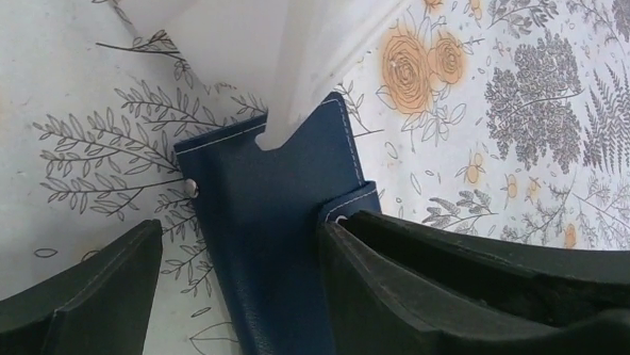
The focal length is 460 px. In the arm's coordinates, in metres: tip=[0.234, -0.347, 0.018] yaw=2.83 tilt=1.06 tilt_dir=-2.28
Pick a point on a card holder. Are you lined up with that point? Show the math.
Card holder: pixel (271, 192)
Spot straight below the gripper: (236, 230)
Offset right in the picture ~ 0.015 m
Offset up in the picture ~ 0.013 m
Picture right, in the arm's axes = (cos(yaw), sin(yaw)) = (cos(2.83), sin(2.83)) = (-0.952, 0.307)
Picture up, in the arm's axes = (-sin(yaw), cos(yaw)) = (-0.307, -0.952)
Move = offset right * picture right + offset up * picture up = 0.015 * (-0.952, 0.307) + 0.013 * (-0.307, -0.952) = (-0.018, -0.008) m
Target = tip + move = (0.234, -0.347) + (-0.018, -0.008) = (0.216, -0.355) m
Distance to move = sqrt((-0.018)**2 + (-0.008)**2) = 0.01970 m
Lined up (within 0.02 m)? 0.01970 < 0.02, so yes
